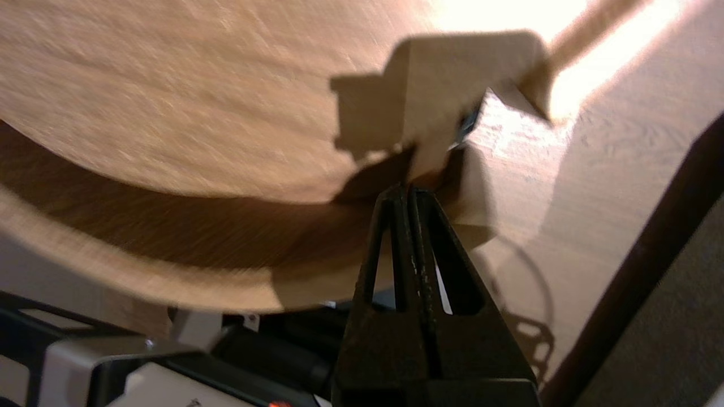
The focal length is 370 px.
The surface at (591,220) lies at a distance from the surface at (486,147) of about 8.6in.
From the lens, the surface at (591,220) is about 24.6in away.
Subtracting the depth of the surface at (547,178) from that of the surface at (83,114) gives -18.3in.
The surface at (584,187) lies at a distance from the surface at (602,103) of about 5.4in.
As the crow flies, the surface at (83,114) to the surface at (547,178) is 25.3in.
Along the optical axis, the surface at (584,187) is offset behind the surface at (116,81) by 18.1in.
